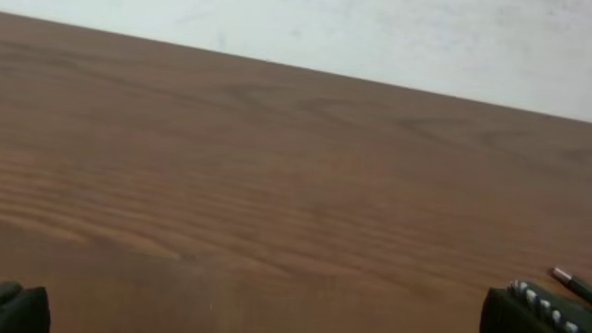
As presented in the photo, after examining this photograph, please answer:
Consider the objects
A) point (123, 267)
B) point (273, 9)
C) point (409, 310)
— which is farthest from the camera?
point (273, 9)

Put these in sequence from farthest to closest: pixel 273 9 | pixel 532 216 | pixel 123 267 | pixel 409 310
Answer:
pixel 273 9 > pixel 532 216 > pixel 409 310 > pixel 123 267

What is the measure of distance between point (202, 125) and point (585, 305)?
1.134ft

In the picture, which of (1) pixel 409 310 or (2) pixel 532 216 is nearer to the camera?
(1) pixel 409 310

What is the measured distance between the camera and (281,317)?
30.0 centimetres

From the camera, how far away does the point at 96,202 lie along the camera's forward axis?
34.4cm

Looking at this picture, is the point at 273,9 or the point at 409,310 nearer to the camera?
the point at 409,310

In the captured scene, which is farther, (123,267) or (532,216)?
(532,216)

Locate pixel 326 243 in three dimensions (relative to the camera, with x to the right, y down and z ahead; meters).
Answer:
(0.022, 0.056, 0.361)

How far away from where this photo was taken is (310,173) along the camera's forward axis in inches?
16.91

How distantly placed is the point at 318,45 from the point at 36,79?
12.76 inches

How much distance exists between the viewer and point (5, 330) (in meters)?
0.082

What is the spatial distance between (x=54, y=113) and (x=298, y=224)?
24.4 centimetres

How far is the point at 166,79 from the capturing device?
518 mm

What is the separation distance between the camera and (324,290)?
32.5 cm

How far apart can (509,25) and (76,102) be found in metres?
0.497

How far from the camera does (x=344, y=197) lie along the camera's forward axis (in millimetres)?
412

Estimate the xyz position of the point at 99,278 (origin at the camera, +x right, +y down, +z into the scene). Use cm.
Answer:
(-12.1, 6.9, 29.2)

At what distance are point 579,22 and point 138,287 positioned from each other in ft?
1.883

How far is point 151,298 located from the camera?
0.290 m

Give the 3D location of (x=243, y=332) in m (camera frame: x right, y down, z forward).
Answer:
(-0.031, 0.097, 0.285)

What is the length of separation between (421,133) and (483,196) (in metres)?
0.104

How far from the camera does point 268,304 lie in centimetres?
30.6
